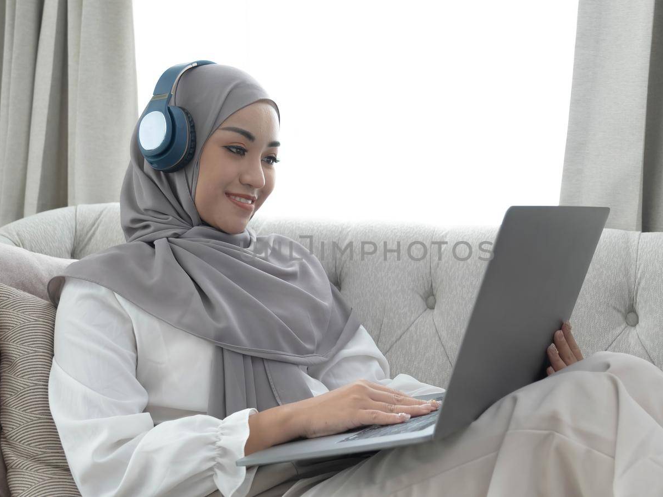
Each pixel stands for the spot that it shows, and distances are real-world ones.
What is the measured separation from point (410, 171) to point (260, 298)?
84 centimetres

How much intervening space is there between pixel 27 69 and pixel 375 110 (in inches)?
46.9

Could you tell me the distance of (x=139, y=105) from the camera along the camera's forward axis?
221 centimetres

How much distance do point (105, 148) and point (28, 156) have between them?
1.00 ft

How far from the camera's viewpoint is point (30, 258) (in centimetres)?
124

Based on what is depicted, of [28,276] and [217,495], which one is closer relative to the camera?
[217,495]

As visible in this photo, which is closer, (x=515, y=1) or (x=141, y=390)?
(x=141, y=390)

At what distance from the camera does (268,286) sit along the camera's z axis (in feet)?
4.17

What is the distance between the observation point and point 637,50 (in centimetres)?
154

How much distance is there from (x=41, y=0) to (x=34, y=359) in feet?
5.31

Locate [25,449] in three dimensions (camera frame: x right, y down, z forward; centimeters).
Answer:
(-48, 31, 100)

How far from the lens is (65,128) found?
7.28 ft

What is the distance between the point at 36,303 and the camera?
113cm

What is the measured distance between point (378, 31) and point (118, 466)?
4.97ft

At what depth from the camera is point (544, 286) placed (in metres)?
0.91

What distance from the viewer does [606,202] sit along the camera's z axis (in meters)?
1.58

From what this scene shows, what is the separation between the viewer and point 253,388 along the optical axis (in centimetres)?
111

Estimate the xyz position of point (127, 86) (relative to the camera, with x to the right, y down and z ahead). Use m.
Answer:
(-0.67, -0.54, 2.11)

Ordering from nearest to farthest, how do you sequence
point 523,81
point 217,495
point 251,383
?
point 217,495 → point 251,383 → point 523,81

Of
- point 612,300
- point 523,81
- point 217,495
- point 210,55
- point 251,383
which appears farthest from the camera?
point 210,55

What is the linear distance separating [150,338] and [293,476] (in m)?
0.35

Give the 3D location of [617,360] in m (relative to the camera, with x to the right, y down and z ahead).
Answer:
(0.43, 0.17, 0.92)

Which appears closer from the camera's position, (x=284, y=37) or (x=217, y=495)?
(x=217, y=495)
